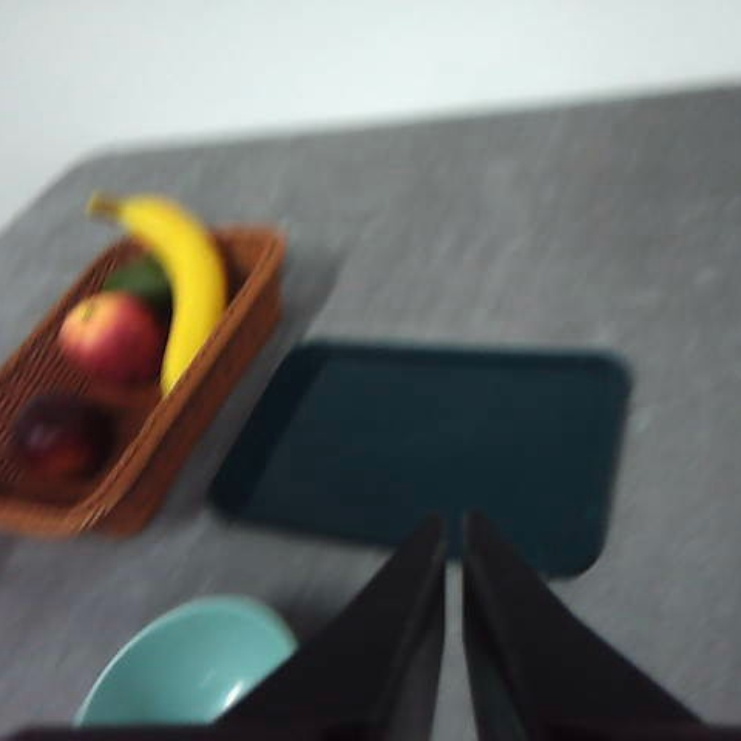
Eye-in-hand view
How far ahead, along the approach direction, is the bowl at x=207, y=652 from the gripper fingers in cm? Answer in JSON.
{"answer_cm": 18.9}
how far in front of the tool tip is the dark tray at x=365, y=439, along the approach
Report lengths in cm. Answer in JSON.
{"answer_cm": 32.1}
Tell me the horizontal and vertical moves to align the end effector with the bowl at x=207, y=652. Report lengths in cm. Answer in JSON. Positive means right and down.
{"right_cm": -13.0, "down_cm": 20.4}
